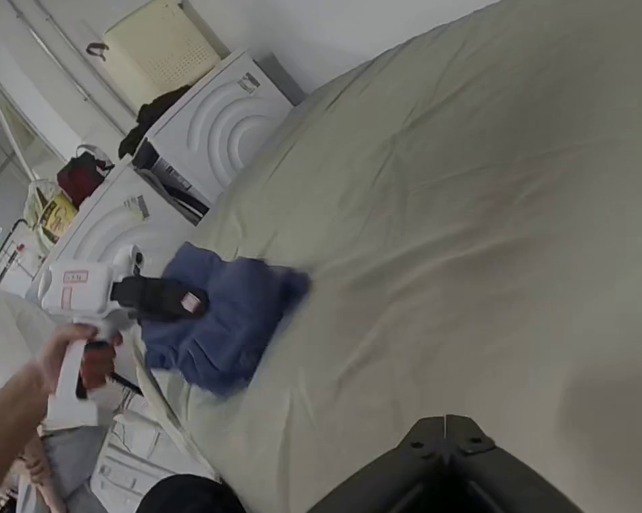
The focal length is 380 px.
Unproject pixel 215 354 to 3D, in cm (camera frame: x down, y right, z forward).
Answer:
(9.8, -11.3, 38.9)

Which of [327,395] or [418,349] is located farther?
[327,395]

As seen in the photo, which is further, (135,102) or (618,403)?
(135,102)

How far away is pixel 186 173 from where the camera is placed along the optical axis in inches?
51.09

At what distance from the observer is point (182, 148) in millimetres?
1287

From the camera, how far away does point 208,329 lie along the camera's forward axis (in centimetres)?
40.8

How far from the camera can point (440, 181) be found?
0.353m

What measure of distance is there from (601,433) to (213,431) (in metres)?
0.371

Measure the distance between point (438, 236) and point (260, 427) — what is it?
22.9cm

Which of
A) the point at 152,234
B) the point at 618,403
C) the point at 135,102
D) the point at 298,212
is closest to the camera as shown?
the point at 618,403

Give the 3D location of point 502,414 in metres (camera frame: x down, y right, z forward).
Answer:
(0.084, 0.090, 0.173)

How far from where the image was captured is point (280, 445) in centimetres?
29.1

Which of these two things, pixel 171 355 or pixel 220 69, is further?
pixel 220 69

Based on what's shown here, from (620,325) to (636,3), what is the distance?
1.587ft

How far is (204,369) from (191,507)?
0.489 feet

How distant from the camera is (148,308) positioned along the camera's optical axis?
1.359 ft

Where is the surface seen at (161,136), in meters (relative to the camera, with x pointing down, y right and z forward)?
(-0.399, -0.568, 1.245)

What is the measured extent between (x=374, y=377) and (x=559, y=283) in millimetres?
141

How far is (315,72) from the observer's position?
4.937 ft

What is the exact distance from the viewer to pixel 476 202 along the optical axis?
0.964 ft

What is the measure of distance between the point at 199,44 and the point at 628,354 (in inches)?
73.84

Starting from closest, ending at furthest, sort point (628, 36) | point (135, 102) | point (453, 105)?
point (628, 36)
point (453, 105)
point (135, 102)

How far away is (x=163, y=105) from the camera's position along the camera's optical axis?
1.383m
